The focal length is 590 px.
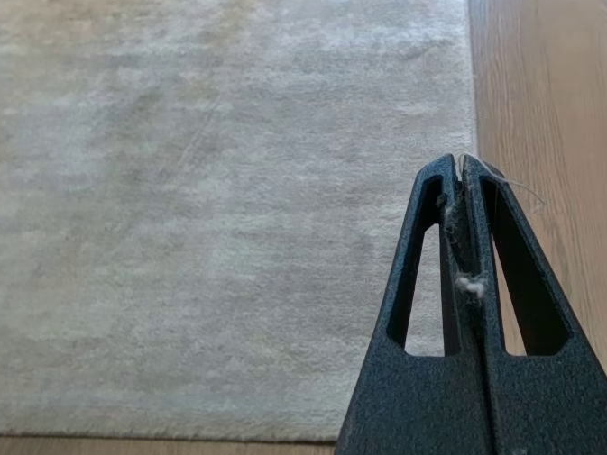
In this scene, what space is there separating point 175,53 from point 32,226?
40.5 cm

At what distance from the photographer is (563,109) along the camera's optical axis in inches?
37.05

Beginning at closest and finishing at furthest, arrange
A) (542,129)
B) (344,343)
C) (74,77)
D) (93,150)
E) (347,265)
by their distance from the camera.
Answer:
1. (344,343)
2. (347,265)
3. (542,129)
4. (93,150)
5. (74,77)

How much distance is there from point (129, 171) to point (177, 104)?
0.153 m

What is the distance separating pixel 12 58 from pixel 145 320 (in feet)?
2.116

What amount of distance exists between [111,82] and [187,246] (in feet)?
1.307

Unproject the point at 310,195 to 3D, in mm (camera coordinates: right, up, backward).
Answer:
(14, 51, -911)

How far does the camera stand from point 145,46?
1156 mm

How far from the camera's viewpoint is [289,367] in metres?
0.762

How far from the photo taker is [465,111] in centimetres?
96.6

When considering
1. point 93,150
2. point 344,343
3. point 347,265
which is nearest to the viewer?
point 344,343

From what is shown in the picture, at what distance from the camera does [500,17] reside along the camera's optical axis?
1.092 meters

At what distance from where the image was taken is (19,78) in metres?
1.146

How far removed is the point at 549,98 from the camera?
0.961 m

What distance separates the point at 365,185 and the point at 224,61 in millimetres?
395

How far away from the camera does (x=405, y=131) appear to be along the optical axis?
3.140 feet

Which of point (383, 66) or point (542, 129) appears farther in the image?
point (383, 66)

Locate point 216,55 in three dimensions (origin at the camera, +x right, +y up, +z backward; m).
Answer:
(-0.158, 0.321, -1.120)

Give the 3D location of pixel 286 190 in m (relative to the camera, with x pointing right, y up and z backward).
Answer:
(-0.023, 0.058, -0.925)

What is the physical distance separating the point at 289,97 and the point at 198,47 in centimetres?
22.9

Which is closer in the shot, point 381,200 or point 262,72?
point 381,200

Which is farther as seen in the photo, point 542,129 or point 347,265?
point 542,129

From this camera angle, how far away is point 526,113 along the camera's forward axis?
947mm
